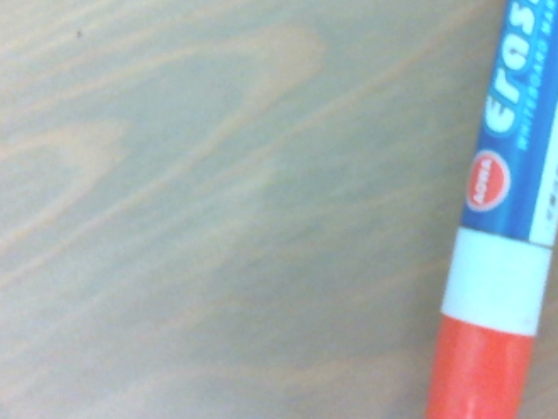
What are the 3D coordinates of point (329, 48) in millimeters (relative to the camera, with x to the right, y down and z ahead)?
(9, -29, 181)

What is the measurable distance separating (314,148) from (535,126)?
0.129 feet

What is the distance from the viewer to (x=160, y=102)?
0.599 feet

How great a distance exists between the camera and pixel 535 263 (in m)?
0.163

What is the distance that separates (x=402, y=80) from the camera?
180 millimetres

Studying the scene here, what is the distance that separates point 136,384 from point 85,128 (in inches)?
1.79

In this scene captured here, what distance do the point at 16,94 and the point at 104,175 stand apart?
2.2cm

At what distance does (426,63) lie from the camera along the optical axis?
179mm

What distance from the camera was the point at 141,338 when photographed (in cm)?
18.2

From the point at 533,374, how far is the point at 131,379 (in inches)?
2.71

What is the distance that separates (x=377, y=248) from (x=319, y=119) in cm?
2.5

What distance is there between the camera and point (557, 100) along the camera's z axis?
6.38 inches

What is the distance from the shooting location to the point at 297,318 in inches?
7.09

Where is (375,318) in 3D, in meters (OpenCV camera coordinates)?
(0.017, 0.019, 0.179)

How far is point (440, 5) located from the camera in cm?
17.9

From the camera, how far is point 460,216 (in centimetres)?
17.0

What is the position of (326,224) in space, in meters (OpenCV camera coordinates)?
(0.008, 0.003, 0.180)
